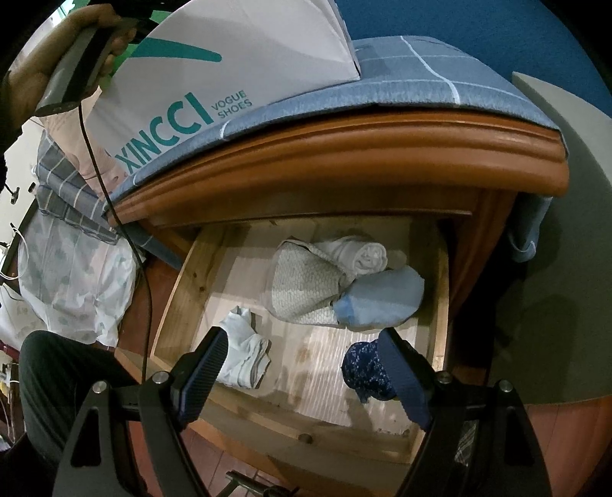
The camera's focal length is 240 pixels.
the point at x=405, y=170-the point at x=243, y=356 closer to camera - the point at x=405, y=170
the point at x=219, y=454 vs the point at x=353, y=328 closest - the point at x=353, y=328
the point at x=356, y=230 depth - 336 mm
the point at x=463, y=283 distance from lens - 218 mm
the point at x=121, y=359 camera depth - 224 mm
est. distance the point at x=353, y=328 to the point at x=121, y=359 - 309 mm
